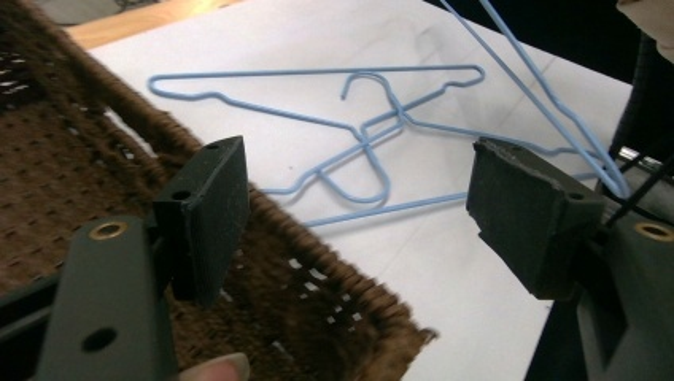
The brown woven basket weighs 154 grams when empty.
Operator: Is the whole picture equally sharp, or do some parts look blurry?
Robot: No, some parts look soft and blurry, including areas of the woven material in the foreground.
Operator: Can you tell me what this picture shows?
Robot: A gripper with two dark jaws is held over a white surface with blue hangers on it, next to a brown woven basket and with a fingertip showing at the bottom.
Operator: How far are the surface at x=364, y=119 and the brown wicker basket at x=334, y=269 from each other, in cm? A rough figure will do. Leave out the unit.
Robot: 26
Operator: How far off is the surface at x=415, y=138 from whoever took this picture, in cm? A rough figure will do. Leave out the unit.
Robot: 35
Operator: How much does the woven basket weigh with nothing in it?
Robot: It weighs 154 grams when empty.
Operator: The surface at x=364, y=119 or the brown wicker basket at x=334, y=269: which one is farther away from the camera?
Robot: surface at x=364, y=119
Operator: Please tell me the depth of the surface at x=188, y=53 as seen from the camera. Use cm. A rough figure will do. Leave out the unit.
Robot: 39
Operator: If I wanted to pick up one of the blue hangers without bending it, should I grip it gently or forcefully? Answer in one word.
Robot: Gently
